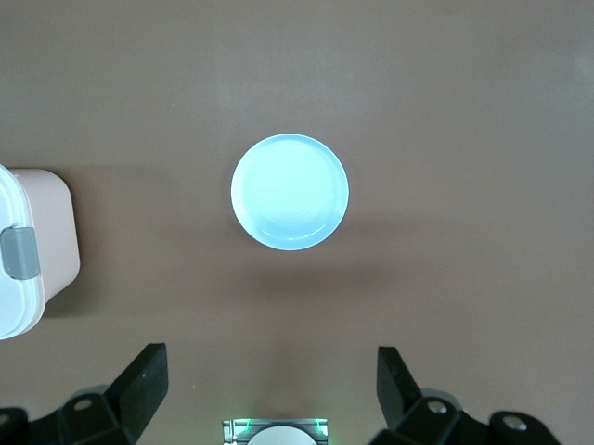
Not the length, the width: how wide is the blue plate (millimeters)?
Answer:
186 mm
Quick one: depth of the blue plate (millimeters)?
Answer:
580 mm
